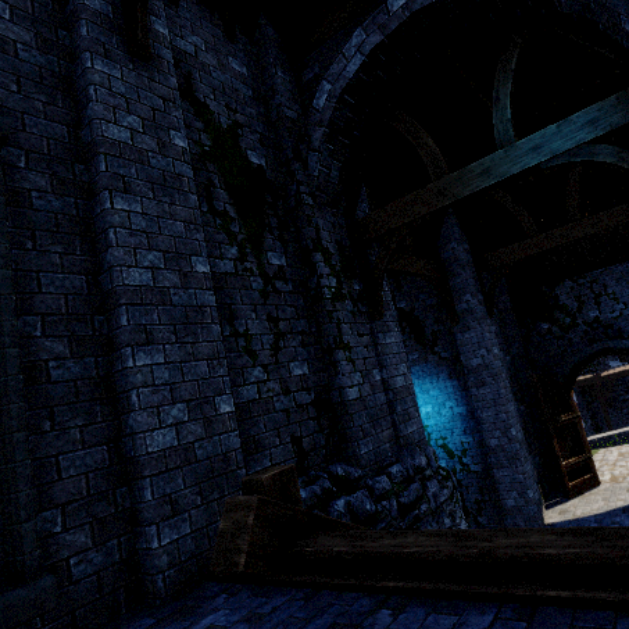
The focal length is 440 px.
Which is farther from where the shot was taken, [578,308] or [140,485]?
[578,308]

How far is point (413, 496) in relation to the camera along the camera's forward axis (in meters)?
6.10

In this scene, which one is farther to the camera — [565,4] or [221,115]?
[221,115]

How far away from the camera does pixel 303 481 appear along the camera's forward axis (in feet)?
17.8

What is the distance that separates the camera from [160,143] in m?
4.95

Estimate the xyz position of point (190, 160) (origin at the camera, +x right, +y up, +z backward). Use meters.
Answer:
(-1.48, 1.89, -5.61)

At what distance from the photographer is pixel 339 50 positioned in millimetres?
6810

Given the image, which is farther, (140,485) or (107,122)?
(107,122)

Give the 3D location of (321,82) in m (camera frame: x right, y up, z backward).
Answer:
(0.13, 3.51, -6.68)

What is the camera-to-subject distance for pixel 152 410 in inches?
160

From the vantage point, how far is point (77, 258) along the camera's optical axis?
4.26 m

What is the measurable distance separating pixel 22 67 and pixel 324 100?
12.2ft

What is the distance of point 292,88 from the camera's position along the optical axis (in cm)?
727

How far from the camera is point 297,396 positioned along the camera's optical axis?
584 cm

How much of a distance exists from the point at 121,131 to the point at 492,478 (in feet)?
36.6

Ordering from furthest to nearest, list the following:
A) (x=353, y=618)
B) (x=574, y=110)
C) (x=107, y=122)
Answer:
(x=574, y=110), (x=107, y=122), (x=353, y=618)

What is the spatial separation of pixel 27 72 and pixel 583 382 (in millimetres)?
30462

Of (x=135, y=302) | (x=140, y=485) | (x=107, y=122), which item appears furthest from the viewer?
(x=107, y=122)

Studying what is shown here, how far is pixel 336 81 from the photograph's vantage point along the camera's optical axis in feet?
21.3

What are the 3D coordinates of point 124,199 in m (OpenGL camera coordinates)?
(-1.78, 1.10, -4.44)

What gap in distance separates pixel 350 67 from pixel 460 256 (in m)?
6.53

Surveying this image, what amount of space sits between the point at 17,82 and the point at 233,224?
243 cm

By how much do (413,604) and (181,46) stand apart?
668 centimetres
